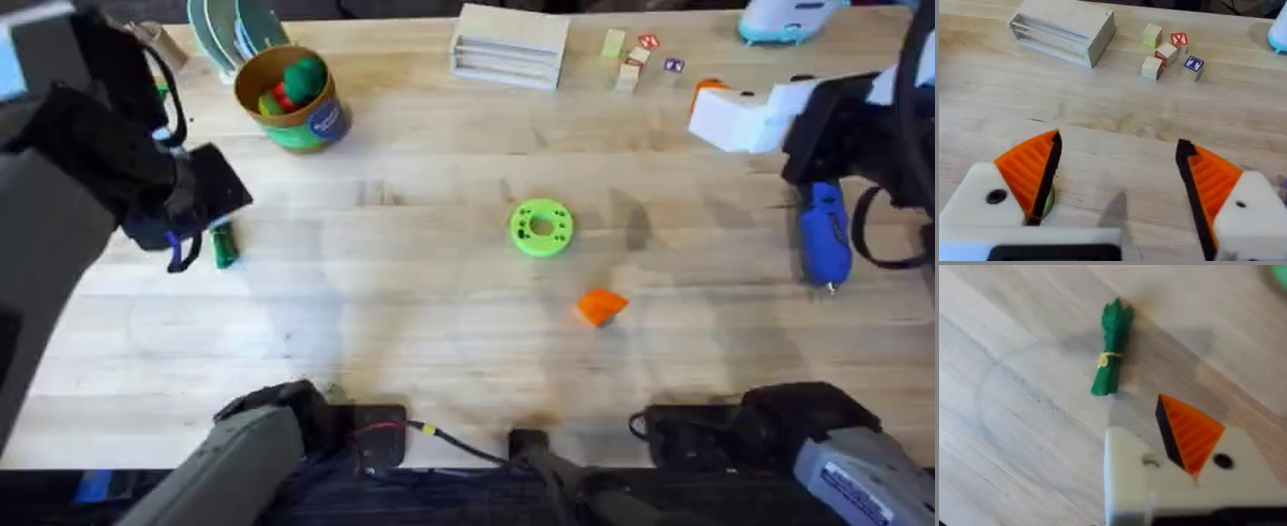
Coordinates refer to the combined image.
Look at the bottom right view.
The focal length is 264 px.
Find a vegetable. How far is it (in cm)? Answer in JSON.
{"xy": [1111, 347], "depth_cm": 28.9}
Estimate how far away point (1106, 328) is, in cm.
28.7
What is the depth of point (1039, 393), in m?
0.323
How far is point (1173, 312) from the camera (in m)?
0.298
